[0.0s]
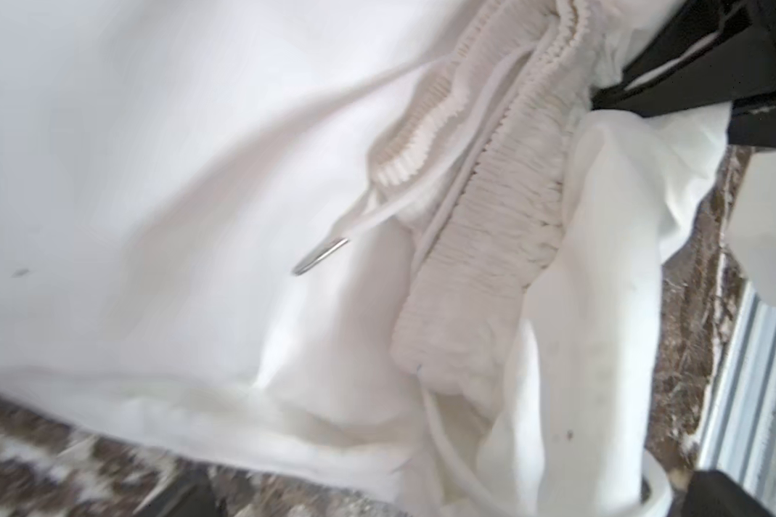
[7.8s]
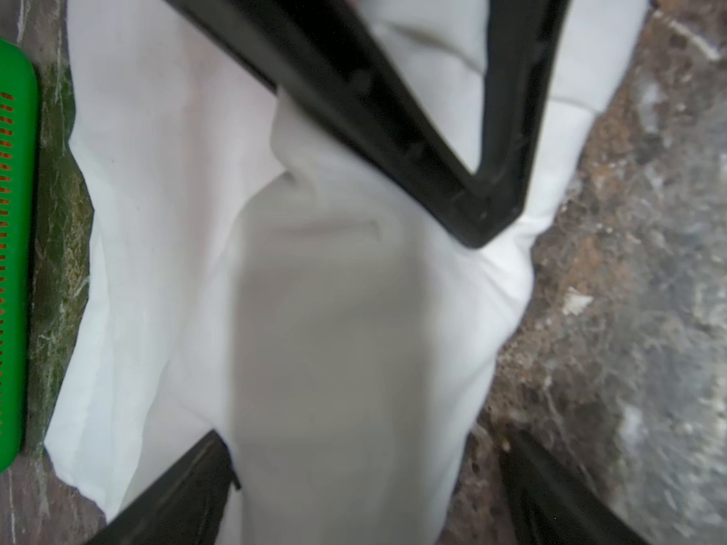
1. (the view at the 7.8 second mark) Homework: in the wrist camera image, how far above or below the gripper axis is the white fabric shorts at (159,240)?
Up 0.029 m
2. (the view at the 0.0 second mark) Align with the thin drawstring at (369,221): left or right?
Left
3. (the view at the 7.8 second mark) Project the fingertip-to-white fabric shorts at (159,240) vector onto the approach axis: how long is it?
0.081 m
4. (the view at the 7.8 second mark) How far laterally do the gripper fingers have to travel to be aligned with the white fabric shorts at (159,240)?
Left 0.102 m
